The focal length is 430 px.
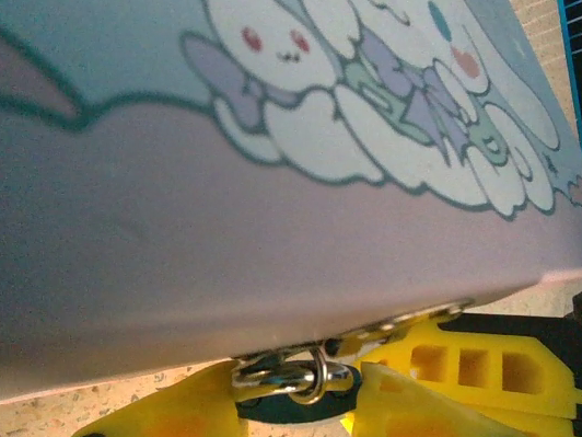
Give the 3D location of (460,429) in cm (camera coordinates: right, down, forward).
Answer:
(2.7, 3.4, 6.6)

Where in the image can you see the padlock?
[294, 401]

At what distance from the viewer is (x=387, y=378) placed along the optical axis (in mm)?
82

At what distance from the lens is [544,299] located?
1.188 ft

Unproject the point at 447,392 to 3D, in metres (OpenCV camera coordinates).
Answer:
(0.043, 0.048, 0.115)

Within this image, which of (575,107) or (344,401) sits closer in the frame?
(344,401)

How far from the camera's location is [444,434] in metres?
0.069

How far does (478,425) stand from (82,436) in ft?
0.199

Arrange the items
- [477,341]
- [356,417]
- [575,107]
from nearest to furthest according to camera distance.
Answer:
[356,417] → [477,341] → [575,107]

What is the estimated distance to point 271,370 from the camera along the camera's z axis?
2.69 inches

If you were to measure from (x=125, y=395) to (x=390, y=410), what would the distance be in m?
0.088

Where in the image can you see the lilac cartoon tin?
(270, 192)

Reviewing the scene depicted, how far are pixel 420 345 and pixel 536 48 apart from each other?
0.406 m

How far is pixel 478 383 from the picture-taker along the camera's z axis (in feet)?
0.378

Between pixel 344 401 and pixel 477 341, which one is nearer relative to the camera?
pixel 344 401

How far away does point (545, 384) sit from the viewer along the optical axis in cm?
10.6

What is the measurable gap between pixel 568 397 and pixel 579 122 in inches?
20.76

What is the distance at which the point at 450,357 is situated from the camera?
119 millimetres

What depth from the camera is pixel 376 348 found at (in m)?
0.127
